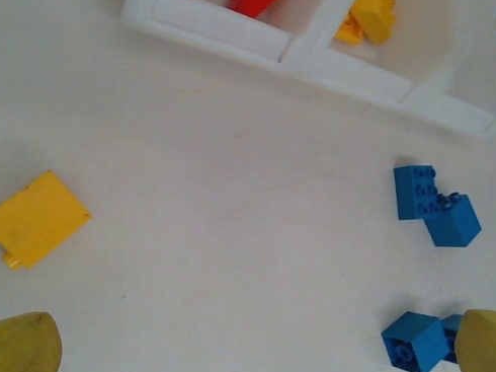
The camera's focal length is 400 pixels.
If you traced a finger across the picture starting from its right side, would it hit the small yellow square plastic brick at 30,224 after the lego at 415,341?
Yes.
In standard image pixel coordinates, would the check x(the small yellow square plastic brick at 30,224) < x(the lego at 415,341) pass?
Yes.
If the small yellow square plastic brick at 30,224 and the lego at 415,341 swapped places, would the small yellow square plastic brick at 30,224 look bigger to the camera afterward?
No.
